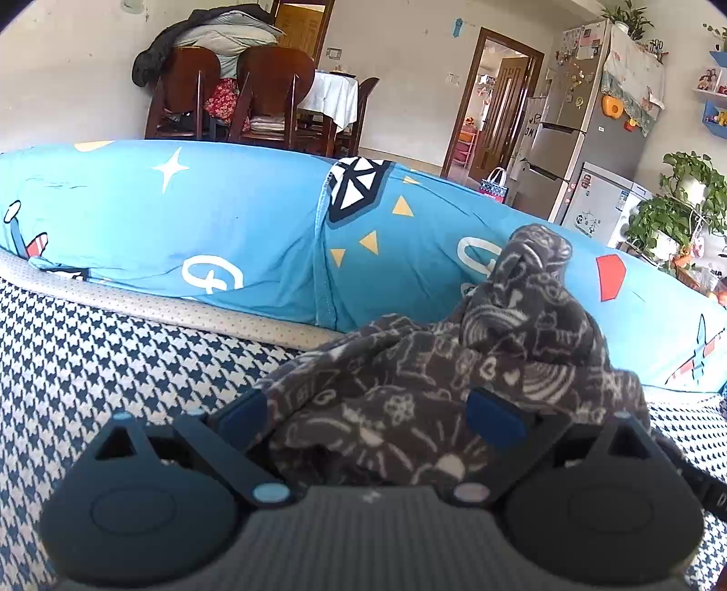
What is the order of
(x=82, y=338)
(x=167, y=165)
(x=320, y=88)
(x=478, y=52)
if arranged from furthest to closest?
(x=478, y=52) → (x=320, y=88) → (x=167, y=165) → (x=82, y=338)

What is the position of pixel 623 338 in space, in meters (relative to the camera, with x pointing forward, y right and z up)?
(0.373, 0.349, -0.033)

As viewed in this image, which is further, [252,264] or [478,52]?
[478,52]

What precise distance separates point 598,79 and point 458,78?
89.89 inches

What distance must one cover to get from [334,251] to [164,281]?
0.663ft

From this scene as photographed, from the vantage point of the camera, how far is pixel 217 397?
267mm

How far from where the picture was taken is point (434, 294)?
347 millimetres

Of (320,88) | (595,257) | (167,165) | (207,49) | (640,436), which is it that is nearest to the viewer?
(640,436)

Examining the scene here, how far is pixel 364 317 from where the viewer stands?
0.35 metres

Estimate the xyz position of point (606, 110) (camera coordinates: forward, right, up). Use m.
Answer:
(1.484, 1.515, 1.305)

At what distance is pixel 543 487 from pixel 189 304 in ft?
1.20

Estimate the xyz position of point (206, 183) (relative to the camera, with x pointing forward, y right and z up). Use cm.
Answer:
(30.9, -17.4, 13.7)

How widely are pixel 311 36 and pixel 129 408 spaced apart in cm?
433.4

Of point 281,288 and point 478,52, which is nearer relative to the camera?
point 281,288

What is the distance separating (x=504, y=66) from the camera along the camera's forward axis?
3493 millimetres

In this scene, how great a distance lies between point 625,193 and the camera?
4.369ft

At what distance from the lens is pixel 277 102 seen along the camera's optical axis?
1259mm

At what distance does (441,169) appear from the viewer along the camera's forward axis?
3.85 metres

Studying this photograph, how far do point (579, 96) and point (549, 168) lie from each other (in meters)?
0.61

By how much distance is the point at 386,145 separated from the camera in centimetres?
367.0

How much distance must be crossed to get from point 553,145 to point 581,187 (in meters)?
0.44

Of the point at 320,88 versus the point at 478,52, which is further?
the point at 478,52

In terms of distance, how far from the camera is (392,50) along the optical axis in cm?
304.4
